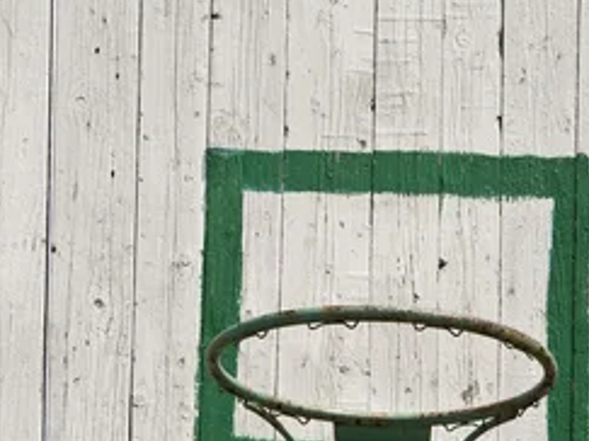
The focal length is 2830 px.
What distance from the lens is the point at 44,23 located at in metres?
6.74

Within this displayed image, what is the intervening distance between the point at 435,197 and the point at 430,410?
497 millimetres

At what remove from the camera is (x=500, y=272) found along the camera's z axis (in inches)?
259

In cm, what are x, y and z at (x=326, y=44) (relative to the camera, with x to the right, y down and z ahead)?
(7, -41, 667)

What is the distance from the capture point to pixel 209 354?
6447 millimetres

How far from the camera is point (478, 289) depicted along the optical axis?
6.58m

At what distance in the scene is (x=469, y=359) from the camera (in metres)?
6.58

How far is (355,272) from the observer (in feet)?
21.5

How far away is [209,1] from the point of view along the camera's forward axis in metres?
6.71

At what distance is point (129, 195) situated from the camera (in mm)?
6673

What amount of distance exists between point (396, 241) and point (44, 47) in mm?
956

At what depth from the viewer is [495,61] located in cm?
666

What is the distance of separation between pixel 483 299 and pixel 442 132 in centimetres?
41

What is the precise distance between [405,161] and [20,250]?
3.05 ft

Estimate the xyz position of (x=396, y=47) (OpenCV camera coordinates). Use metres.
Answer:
(0.24, -0.41, 6.66)

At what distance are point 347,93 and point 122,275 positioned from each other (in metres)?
0.68

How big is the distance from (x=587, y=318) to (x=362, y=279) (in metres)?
0.53

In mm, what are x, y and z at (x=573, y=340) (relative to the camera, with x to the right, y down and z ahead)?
(649, 279, 6585)
